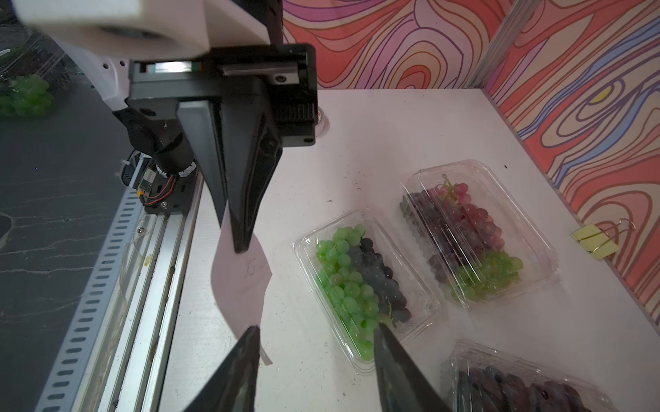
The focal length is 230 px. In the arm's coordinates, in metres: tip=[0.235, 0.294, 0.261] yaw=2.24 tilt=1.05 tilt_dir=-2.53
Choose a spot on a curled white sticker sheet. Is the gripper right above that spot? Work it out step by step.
Curled white sticker sheet: at (241, 273)
Where the gripper would land: (298, 359)
Offset right in the image ≈ -0.043 m
Offset up in the image ≈ 0.034 m
Image right, in the arm's axes = (cos(yaw), sin(yaw)) = (cos(2.24), sin(2.24)) = (-0.620, 0.784)
Image up, in the arm's axes = (-sin(yaw), cos(yaw)) = (-0.784, -0.620)
Move = offset right × image right + offset up × image up = -0.043 × (-0.620, 0.784) + 0.034 × (-0.784, -0.620) = (0.000, -0.055) m
New position = tip + move = (0.235, 0.294) + (0.000, -0.055) = (0.235, 0.239) m
Distance to move = √(0.000² + (-0.055)²) = 0.055 m
Lined up (within 0.02 m)? 0.055 ≥ 0.02, so no
